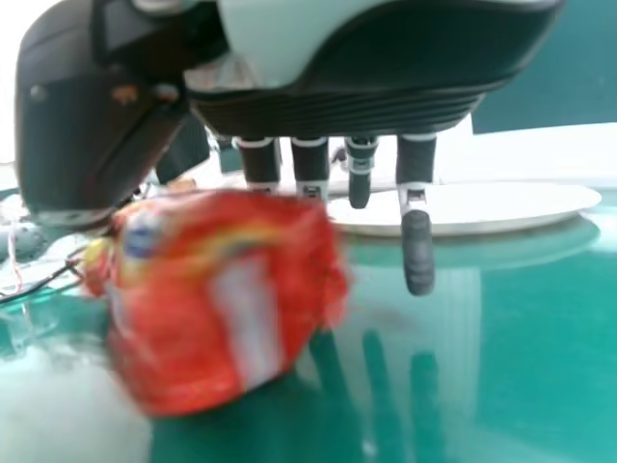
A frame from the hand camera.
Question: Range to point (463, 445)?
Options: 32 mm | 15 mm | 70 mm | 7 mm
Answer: 70 mm

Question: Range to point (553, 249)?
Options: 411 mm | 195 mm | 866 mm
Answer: 195 mm

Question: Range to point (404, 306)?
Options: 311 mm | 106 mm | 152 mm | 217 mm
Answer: 152 mm

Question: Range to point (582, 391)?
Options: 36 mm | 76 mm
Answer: 76 mm

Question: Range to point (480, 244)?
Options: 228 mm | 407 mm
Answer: 228 mm

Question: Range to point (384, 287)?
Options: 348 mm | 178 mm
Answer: 178 mm

